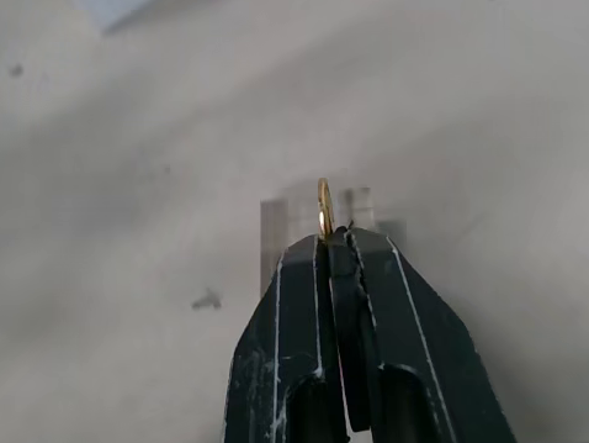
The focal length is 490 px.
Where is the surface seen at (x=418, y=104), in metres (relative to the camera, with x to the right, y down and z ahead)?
(0.036, -0.035, 0.145)

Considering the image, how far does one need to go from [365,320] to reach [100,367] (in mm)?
81

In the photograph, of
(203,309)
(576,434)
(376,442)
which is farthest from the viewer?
(203,309)

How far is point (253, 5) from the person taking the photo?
18.1cm

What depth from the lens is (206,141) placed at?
150mm

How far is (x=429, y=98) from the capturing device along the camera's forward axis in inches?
5.73

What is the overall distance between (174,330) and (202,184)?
0.044m

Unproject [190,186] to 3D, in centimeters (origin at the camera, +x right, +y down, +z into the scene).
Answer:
(-3.1, -1.0, 14.3)

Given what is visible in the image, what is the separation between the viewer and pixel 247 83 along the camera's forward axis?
16.0cm

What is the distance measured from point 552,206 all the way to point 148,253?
10.8cm

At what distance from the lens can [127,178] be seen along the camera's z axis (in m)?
0.148

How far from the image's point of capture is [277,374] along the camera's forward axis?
0.201 ft

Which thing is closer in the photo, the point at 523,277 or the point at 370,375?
the point at 370,375

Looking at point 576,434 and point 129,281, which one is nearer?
point 576,434

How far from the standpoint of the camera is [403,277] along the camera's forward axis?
0.073 meters

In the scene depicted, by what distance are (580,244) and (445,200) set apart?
3.4 cm

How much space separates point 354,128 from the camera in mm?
144

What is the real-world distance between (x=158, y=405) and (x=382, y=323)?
0.072 meters

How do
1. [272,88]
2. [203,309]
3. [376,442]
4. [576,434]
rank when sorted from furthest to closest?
1. [272,88]
2. [203,309]
3. [576,434]
4. [376,442]

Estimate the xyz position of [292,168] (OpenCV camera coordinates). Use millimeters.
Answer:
(-1, -15, 141)

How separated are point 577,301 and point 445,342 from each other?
0.068 meters

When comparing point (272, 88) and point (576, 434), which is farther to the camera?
point (272, 88)

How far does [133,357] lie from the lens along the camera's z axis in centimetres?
12.1
